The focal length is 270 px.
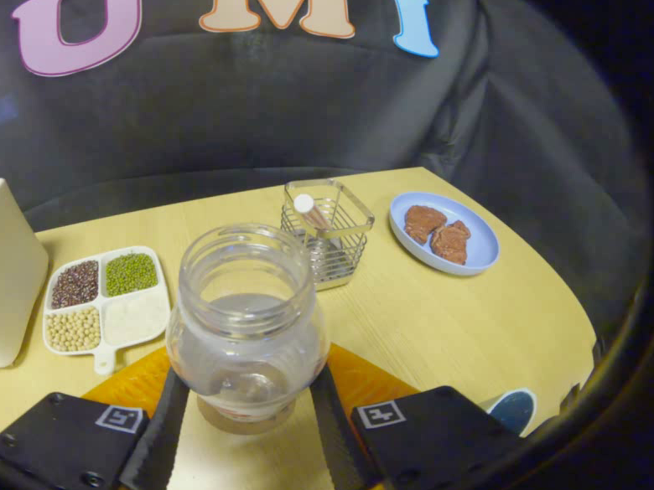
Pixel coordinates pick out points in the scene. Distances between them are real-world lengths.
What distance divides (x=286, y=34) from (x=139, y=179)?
455 mm

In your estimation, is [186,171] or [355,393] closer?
[355,393]

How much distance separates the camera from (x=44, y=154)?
0.274 meters

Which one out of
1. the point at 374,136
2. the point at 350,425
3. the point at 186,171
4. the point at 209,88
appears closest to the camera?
the point at 350,425

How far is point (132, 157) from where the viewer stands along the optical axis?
401mm

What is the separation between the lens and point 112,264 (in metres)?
0.252

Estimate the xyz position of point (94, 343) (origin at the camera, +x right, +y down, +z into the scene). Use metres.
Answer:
(-0.213, 0.115, 0.177)

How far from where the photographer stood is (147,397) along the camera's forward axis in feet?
0.237

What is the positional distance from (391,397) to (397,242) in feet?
1.138

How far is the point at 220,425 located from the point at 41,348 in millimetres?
218

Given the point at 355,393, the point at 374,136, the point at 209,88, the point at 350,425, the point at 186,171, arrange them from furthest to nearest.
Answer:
the point at 374,136 > the point at 186,171 > the point at 209,88 > the point at 355,393 > the point at 350,425

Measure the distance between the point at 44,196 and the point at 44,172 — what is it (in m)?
0.062

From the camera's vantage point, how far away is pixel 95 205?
40.9 cm

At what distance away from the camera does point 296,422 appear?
18.8 centimetres

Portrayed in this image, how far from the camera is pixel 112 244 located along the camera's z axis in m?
0.291

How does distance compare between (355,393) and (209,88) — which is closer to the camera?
(355,393)

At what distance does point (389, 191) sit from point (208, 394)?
21.09 inches

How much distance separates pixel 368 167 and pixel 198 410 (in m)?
0.725

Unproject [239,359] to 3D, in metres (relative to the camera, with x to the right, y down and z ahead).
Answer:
(-0.028, 0.047, 0.085)

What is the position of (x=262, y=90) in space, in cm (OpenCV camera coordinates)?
(-10.5, -34.6, 44.9)

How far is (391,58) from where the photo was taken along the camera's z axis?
0.528 metres

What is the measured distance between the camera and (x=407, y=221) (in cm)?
44.4

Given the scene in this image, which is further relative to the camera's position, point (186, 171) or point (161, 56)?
point (186, 171)
